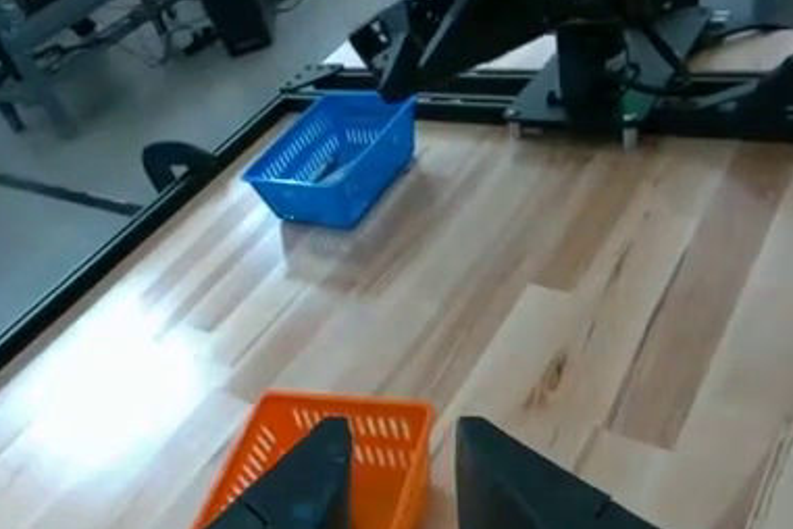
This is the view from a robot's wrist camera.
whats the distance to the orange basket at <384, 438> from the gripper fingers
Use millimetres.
287
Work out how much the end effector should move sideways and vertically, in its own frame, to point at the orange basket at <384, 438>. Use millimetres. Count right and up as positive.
[10, -136]
